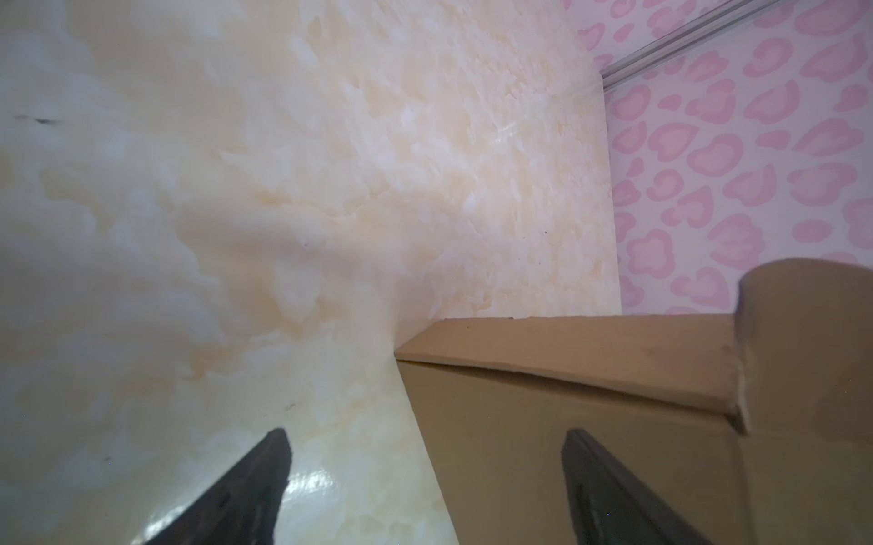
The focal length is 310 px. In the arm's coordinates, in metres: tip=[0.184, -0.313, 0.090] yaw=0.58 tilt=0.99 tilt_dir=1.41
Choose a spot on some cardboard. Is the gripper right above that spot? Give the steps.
Cardboard: pixel (495, 417)
Spot straight below the gripper: (306, 404)
Gap right in the image ≈ 0.059 m
Gap up in the image ≈ -0.004 m
Image right, in the arm's axes = (cos(yaw), sin(yaw)) = (cos(0.58), sin(0.58)) = (0.836, 0.548)
Image up, in the arm's axes = (-sin(yaw), cos(yaw)) = (-0.548, 0.836)
Move = gap right × image right + gap up × image up = 0.059 × (0.836, 0.548) + (-0.004) × (-0.548, 0.836) = (0.052, 0.029) m
Target = tip + move = (0.184, -0.313) + (0.052, 0.029) = (0.236, -0.284) m
Distance to move = √(0.052² + 0.029²) = 0.060 m
Lined up (within 0.02 m)? 0.060 ≥ 0.02, so no
